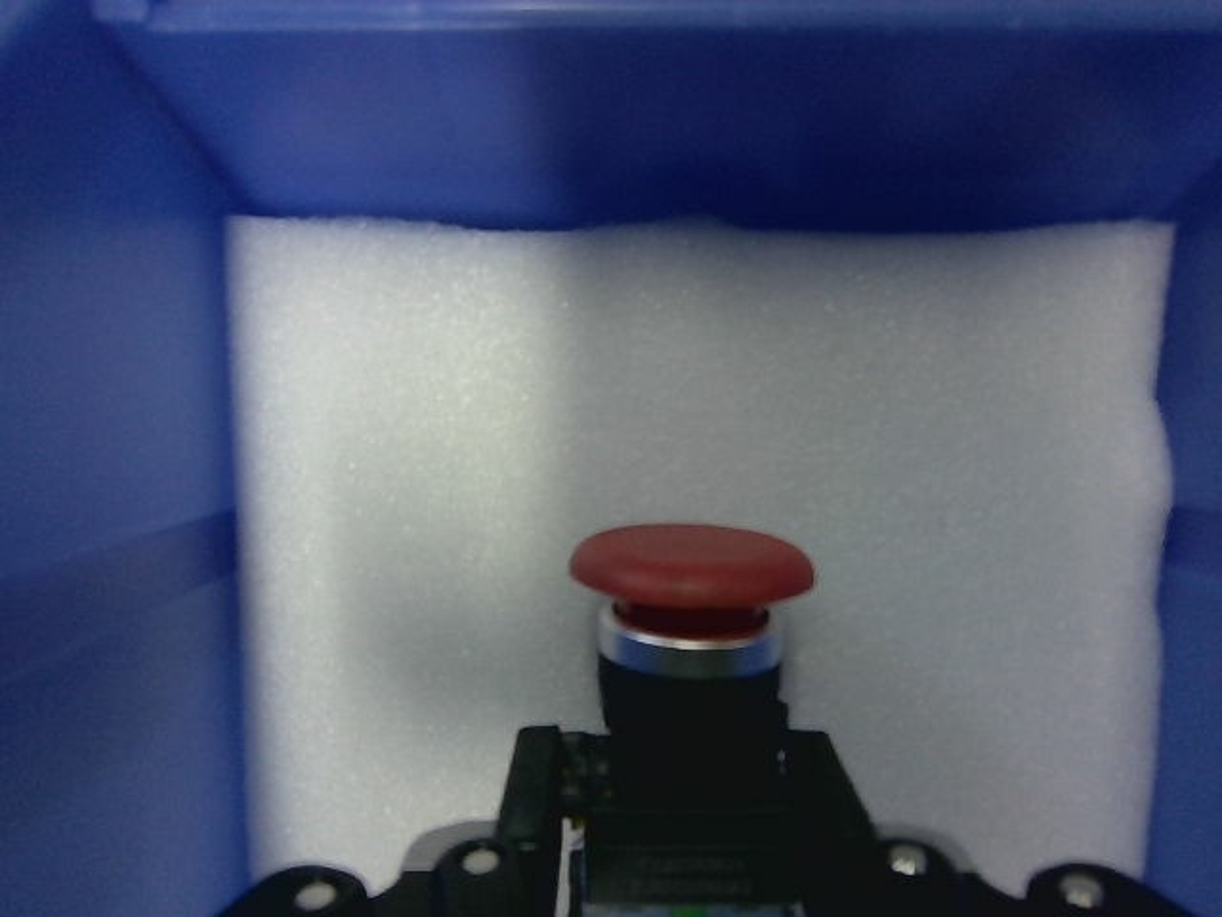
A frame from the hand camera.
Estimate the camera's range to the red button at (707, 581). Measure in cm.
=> About 13.9 cm.
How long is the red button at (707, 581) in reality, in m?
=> About 0.040 m.
